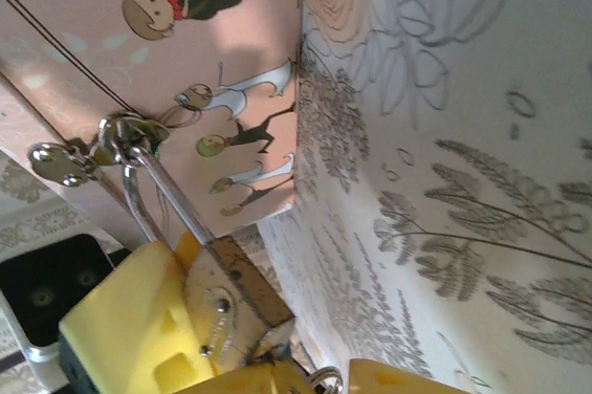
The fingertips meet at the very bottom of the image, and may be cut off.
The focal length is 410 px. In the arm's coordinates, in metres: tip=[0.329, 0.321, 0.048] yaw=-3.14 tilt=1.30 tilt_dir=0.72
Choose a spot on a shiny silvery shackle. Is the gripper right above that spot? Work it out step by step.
Shiny silvery shackle: at (171, 199)
Going straight down, the gripper lands at: (443, 325)
Error right in the image: about -0.052 m
Error up in the image: about 0.009 m
Image right, in the arm's axes = (cos(yaw), sin(yaw)) = (cos(-3.14), sin(-3.14)) = (-1.000, -0.002)
Image up, in the arm's axes = (-sin(yaw), cos(yaw)) = (0.002, -1.000)
Move = error right * image right + error up * image up = -0.052 * (-1.000, -0.002) + 0.009 * (0.002, -1.000) = (0.052, -0.009) m
New position = tip + move = (0.329, 0.321) + (0.052, -0.009) = (0.381, 0.312) m
Distance to move = sqrt(0.052^2 + (-0.009)^2) = 0.053 m
Lined up (within 0.02 m)? 0.053 >= 0.02, so no
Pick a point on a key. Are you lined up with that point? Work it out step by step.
Key: at (281, 374)
Going straight down, the gripper lands at: (443, 325)
Error right in the image: about -0.003 m
Error up in the image: about 0.007 m (as if seen from straight overhead; perspective puts the point's pixel below the landing spot)
Image right, in the arm's axes = (cos(yaw), sin(yaw)) = (cos(-3.14), sin(-3.14)) = (-1.000, -0.002)
Image up, in the arm's axes = (-sin(yaw), cos(yaw)) = (0.002, -1.000)
Move = error right * image right + error up * image up = -0.003 * (-1.000, -0.002) + 0.007 * (0.002, -1.000) = (0.003, -0.007) m
New position = tip + move = (0.329, 0.321) + (0.003, -0.007) = (0.332, 0.314) m
Distance to move = sqrt(0.003^2 + (-0.007)^2) = 0.008 m
Lined up (within 0.02 m)? 0.008 < 0.02, so yes
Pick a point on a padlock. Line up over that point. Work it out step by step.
Padlock: at (241, 292)
Going straight down, the gripper lands at: (443, 325)
Error right in the image: about -0.020 m
Error up in the image: about 0.016 m
Image right, in the arm's axes = (cos(yaw), sin(yaw)) = (cos(-3.14), sin(-3.14)) = (-1.000, -0.002)
Image up, in the arm's axes = (-sin(yaw), cos(yaw)) = (0.002, -1.000)
Move = error right * image right + error up * image up = -0.020 * (-1.000, -0.002) + 0.016 * (0.002, -1.000) = (0.020, -0.016) m
New position = tip + move = (0.329, 0.321) + (0.020, -0.016) = (0.349, 0.305) m
Distance to move = sqrt(0.020^2 + (-0.016)^2) = 0.026 m
Lined up before the move (within 0.02 m)? 0.026 >= 0.02, so no
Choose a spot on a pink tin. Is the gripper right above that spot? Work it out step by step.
Pink tin: at (50, 68)
Going straight down, the gripper lands at: (443, 325)
Error right in the image: about -0.079 m
Error up in the image: about 0.033 m
Image right, in the arm's axes = (cos(yaw), sin(yaw)) = (cos(-3.14), sin(-3.14)) = (-1.000, -0.002)
Image up, in the arm's axes = (-sin(yaw), cos(yaw)) = (0.002, -1.000)
Move = error right * image right + error up * image up = -0.079 * (-1.000, -0.002) + 0.033 * (0.002, -1.000) = (0.079, -0.033) m
New position = tip + move = (0.329, 0.321) + (0.079, -0.033) = (0.408, 0.288) m
Distance to move = sqrt(0.079^2 + (-0.033)^2) = 0.086 m
Lined up (within 0.02 m)? 0.086 >= 0.02, so no
